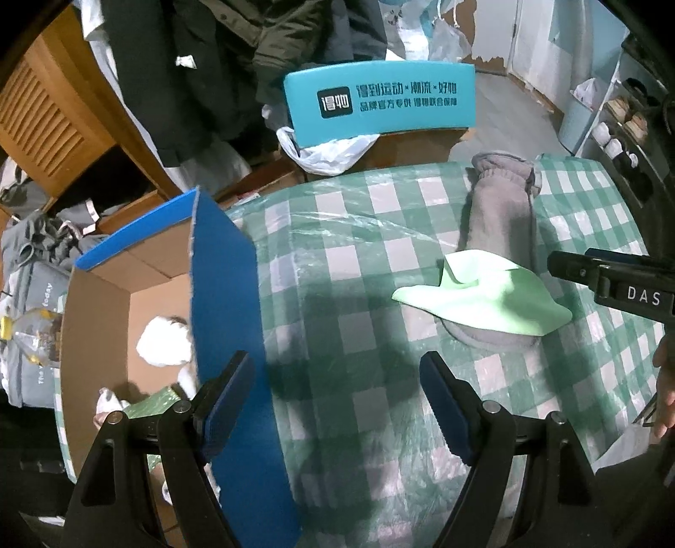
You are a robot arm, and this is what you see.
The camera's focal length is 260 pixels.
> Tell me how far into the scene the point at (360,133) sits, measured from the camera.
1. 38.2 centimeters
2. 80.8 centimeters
1
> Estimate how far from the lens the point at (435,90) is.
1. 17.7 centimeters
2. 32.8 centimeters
2
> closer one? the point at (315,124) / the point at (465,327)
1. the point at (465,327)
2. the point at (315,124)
1
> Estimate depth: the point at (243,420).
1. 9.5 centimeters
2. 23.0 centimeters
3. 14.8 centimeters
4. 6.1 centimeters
3
